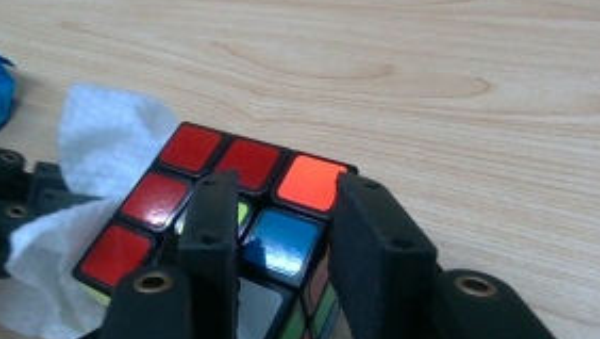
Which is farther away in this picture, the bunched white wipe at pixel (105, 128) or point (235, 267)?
The bunched white wipe at pixel (105, 128).
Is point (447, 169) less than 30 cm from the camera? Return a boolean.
True
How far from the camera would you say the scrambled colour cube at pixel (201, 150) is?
Around 11 cm.
